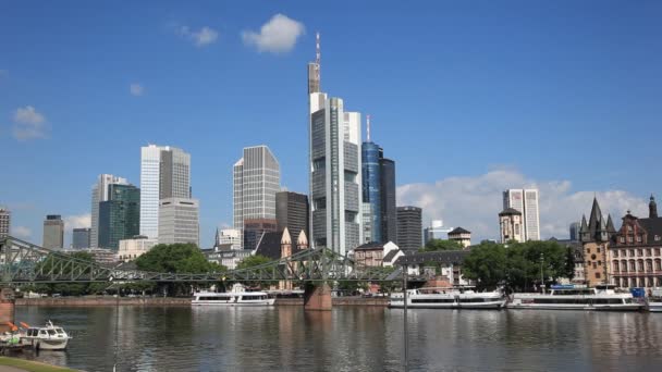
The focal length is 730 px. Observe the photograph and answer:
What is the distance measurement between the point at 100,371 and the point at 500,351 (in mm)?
39947

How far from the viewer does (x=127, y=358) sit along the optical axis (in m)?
75.1

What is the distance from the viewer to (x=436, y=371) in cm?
6384

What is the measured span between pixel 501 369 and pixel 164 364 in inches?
1236

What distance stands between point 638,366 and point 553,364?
7.21 metres

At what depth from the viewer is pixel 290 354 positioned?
77.6 metres

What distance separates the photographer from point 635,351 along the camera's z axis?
74438 millimetres

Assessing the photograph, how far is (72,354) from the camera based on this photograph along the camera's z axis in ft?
259

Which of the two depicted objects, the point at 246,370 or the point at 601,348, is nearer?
the point at 246,370

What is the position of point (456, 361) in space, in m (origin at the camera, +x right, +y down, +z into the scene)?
(12.04, 16.83, 70.06)

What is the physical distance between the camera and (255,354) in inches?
3086

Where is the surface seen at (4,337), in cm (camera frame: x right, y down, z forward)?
(-3558, 1657, 7988)

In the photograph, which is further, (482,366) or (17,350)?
(17,350)

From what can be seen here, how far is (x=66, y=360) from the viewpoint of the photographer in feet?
239

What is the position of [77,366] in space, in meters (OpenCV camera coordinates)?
(-23.65, 16.83, 68.38)

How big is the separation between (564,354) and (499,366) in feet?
39.3

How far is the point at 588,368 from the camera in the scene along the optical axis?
6475cm

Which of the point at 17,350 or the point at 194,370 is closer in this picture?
the point at 194,370

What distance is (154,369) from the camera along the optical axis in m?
66.6

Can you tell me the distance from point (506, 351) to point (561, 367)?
11.2m

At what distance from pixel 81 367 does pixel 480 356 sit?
38.6 meters
